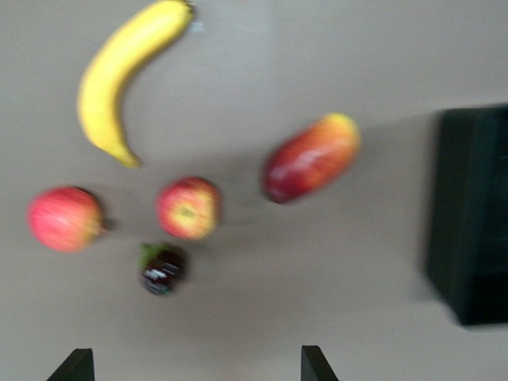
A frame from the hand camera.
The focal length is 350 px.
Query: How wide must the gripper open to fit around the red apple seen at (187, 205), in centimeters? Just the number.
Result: 7.1
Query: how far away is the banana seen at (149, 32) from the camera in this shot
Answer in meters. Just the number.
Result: 0.350
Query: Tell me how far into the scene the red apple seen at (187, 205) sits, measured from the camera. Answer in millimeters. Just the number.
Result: 388
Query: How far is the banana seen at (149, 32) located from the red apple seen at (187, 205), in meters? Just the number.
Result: 0.179
